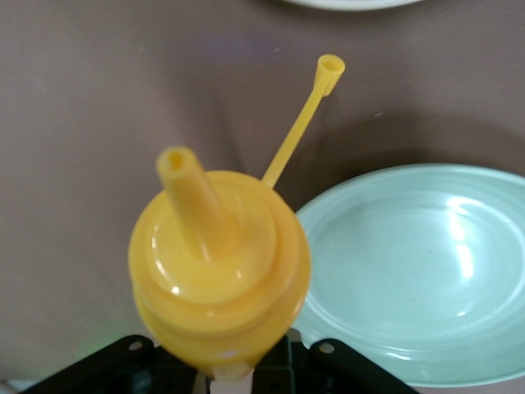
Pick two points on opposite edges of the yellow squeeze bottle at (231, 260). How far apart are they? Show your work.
Physical size ≈ 4.8 cm
Edges: (129, 269), (308, 254)
Size in the image = √((308 - 129)² + (269 - 254)²) = 180 px
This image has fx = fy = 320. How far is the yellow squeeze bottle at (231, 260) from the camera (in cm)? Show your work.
Distance from the camera = focal length × physical size / size in the image = 320 × 4.8 / 180 = 8.5 cm
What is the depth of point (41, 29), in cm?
19.1
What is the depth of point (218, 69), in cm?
18.1
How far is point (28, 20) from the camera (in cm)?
18.9
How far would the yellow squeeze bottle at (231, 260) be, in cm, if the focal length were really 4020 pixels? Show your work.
Distance from the camera = focal length × physical size / size in the image = 4020 × 4.8 / 180 = 107.2 cm
